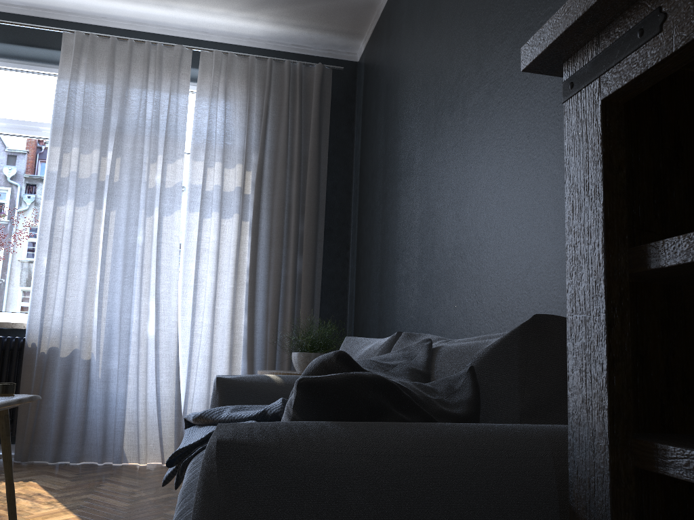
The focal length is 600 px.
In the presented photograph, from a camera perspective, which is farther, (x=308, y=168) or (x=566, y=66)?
(x=308, y=168)

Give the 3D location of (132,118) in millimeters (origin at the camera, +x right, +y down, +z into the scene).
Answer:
(-1436, -1011, 4024)

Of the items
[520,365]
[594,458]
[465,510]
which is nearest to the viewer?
[594,458]

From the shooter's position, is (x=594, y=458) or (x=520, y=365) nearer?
(x=594, y=458)

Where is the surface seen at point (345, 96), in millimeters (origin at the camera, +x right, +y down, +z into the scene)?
(-13, -1310, 4542)

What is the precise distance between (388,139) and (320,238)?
0.95m

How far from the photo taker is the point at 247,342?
3.94 meters

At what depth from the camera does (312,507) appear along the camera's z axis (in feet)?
2.47

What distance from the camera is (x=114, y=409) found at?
12.3 feet

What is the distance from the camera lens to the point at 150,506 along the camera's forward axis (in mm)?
2710

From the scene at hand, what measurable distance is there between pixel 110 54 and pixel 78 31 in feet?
0.81

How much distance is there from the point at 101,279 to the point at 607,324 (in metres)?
3.58

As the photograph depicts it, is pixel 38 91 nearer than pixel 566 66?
No

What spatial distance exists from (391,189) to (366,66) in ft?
4.39

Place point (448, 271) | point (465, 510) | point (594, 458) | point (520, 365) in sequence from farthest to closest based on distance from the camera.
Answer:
point (448, 271) > point (520, 365) > point (465, 510) > point (594, 458)

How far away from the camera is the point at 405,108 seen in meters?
3.22

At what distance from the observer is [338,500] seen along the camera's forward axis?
0.76 metres

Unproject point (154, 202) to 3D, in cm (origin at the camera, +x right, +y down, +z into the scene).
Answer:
(-126, -44, 393)

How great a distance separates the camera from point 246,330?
3.99m

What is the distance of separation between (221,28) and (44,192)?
168 cm

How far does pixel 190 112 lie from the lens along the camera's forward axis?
4.50 meters

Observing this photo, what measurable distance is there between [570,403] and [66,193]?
3752 mm

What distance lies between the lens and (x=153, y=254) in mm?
3922
